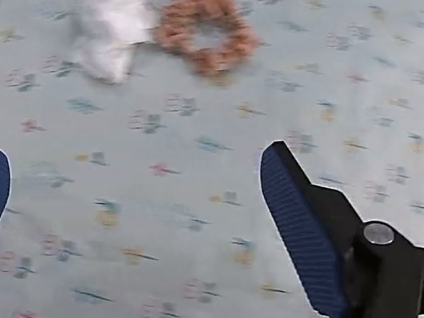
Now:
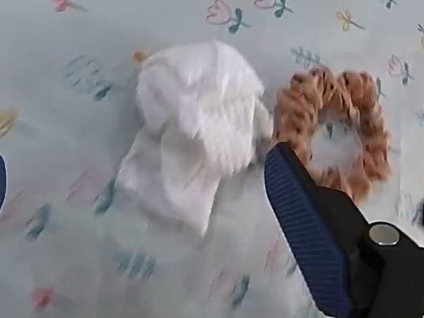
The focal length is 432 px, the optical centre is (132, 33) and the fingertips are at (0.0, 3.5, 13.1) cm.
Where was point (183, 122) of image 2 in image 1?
[97, 16]
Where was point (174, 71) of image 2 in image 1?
out of view
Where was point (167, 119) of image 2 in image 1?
[91, 18]
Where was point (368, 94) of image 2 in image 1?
[229, 4]
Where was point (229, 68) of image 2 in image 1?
out of view
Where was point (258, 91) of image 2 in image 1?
out of view
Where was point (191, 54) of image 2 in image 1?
out of view
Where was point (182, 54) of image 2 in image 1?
out of view
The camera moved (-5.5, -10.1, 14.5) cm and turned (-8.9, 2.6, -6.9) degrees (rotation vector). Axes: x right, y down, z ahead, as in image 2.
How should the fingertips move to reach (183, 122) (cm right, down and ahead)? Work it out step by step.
In image 1: (97, 16)
Lens distortion: small
With the camera's turn undone = (97, 16) rotated by (8.9, -2.6, 6.9) degrees = (83, -58)
Shift in y = -58 − 122 = -180 px
Pixels from centre = -58 − 33 = -91 px
Depth = (focal length × move down − pixels from centre × move ahead) ÷ shift = (432 × (-10.1) − (-91) × 14.5) ÷ (-180) = (-4363.2 − (-1319.5)) ÷ (-180) = -3043.7 ÷ (-180) = 16.9 cm
Right of the camera = (x − centre x) × depth ÷ focal length = (183 − 132) × 16.9 ÷ 432 = 2.0 cm
Down from the camera = (y − centre y) × depth ÷ focal length = (122 − 33) × 16.9 ÷ 432 = 3.5 cm
From the fingertips = (right, down, depth) − fingertips = (2.0, 3.5, 16.9) − (0.0, 3.5, 13.1) = (2.0, 0.0, 3.8) cm
If I closed now, would that point be between the fingertips? no
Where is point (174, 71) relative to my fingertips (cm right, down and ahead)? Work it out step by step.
In image 1: out of view, so can't triangulate
Depth by eye ≈ 17.0 cm
Right of the camera = (x − centre x) × depth ÷ focal length = (174 − 132) × 17.0 ÷ 432 = 1.7 cm
Down from the camera = (y − centre y) × depth ÷ focal length = (71 − 33) × 17.0 ÷ 432 = 1.5 cm
From the fingertips = (right, down, depth) − fingertips = (1.7, 1.5, 17.0) − (0.0, 3.5, 13.1) = (1.7, -2.0, 3.9) cm
If I closed now, would that point be between the fingertips? no
